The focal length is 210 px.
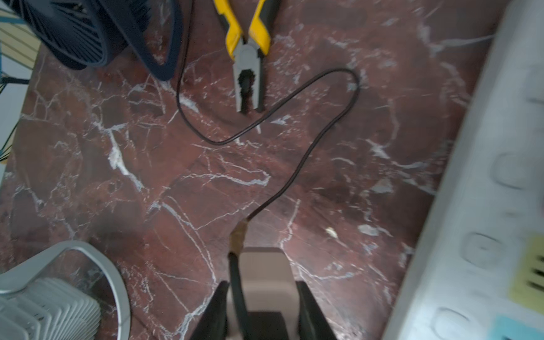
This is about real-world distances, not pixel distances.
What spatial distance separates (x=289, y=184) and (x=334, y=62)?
0.325 ft

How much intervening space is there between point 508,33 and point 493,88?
0.034 meters

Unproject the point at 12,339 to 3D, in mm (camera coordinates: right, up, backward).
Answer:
(-191, -117, -143)

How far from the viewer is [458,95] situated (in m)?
0.149

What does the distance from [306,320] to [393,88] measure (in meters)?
0.158

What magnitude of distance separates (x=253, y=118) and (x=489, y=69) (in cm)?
15.9

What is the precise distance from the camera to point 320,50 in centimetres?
17.7

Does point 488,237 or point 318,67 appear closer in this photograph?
point 488,237

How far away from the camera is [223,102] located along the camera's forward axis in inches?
7.95

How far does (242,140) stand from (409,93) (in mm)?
135

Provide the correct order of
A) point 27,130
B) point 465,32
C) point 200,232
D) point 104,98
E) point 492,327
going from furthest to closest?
1. point 27,130
2. point 104,98
3. point 200,232
4. point 465,32
5. point 492,327

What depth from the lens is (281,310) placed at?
0.235ft

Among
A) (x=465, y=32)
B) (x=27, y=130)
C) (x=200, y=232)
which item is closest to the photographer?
(x=465, y=32)

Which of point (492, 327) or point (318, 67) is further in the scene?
point (318, 67)

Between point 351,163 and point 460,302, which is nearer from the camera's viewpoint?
point 460,302

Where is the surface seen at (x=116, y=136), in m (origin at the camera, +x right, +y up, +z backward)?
(-0.188, 0.038, -0.244)

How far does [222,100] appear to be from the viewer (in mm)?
203

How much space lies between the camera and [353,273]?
161mm

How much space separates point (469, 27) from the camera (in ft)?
0.488

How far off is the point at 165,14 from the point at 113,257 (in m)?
0.267

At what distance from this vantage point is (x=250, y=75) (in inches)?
7.25

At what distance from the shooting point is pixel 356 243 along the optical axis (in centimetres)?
16.2

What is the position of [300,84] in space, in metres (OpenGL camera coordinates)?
(0.024, 0.068, -0.181)
